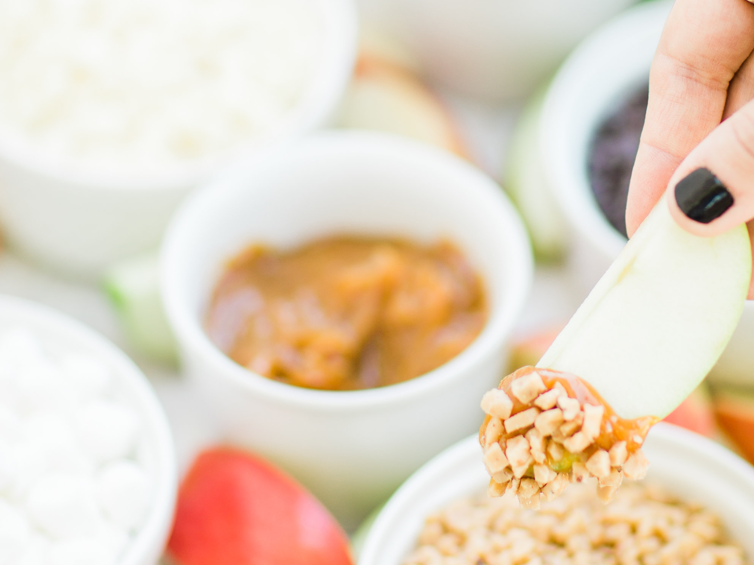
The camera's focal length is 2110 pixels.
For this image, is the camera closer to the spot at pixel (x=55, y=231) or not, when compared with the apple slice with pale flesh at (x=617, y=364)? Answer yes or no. No
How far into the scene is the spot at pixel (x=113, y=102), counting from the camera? ~52.6 centimetres
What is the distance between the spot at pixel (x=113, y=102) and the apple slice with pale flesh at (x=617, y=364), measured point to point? ~18.8 centimetres
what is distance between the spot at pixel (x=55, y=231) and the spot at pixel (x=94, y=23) ~6.0 centimetres
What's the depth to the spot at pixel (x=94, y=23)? ~54.4 centimetres
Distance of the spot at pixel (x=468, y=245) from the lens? ~50.2 centimetres
